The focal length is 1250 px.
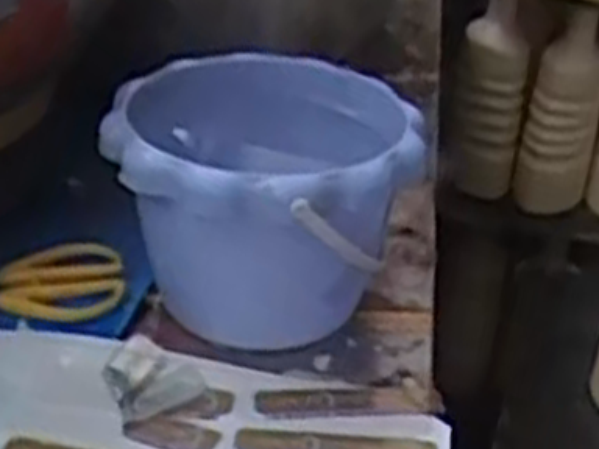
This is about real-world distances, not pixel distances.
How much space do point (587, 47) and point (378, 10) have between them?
42.7 centimetres

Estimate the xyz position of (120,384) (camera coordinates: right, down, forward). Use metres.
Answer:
(-0.085, 0.077, 0.607)

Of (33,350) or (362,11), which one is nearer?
(33,350)

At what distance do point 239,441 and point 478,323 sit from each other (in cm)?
95.5

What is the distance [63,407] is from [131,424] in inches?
1.33

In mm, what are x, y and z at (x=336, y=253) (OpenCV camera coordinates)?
(17, 14, 589)

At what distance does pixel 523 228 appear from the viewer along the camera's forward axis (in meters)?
1.361

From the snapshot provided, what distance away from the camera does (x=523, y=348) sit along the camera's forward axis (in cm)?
116.5

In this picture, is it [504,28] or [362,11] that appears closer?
[362,11]

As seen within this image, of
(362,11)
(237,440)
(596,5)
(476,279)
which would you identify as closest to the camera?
(237,440)

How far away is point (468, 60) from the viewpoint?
1.346 metres

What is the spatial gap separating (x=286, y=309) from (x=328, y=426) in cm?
7.1

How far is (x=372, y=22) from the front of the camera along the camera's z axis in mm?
1005

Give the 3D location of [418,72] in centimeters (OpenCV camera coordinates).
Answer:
(9.5, -12.1, 99.1)

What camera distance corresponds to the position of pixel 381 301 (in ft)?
2.253

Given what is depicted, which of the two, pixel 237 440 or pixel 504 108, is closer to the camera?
pixel 237 440

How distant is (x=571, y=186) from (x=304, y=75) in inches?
34.27

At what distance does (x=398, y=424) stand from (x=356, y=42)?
44.8 cm

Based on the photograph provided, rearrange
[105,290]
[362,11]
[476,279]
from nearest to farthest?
[105,290] < [362,11] < [476,279]

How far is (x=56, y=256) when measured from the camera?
2.205 ft

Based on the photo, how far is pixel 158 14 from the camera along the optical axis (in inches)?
30.01

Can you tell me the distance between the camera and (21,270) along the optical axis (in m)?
0.663

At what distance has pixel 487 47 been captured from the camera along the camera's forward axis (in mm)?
1313
